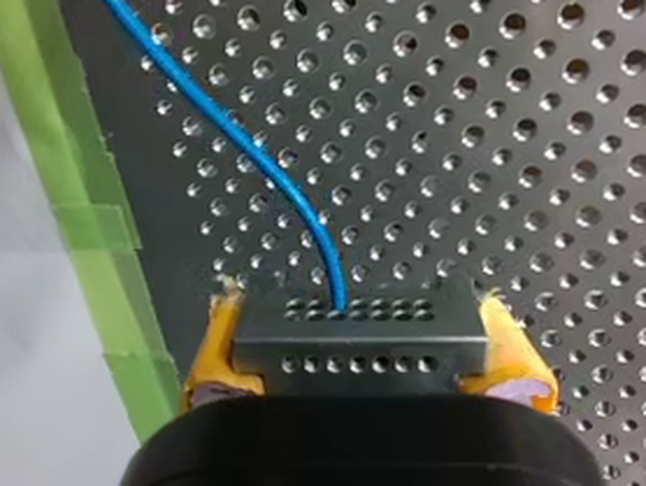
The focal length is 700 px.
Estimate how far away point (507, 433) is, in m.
0.08
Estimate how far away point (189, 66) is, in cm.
29.3
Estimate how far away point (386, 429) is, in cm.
8.0
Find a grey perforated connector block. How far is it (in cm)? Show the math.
Location: (389, 347)
Edge pixels: (235, 338), (484, 335)
Size in the image = sqrt((484 - 235)^2 + (338 - 335)^2) = 249 px
Physical size ≈ 3.9 cm
Distance from the camera = focal length * physical size / size in the image = 700 * 3.9 / 249 = 11.0 cm
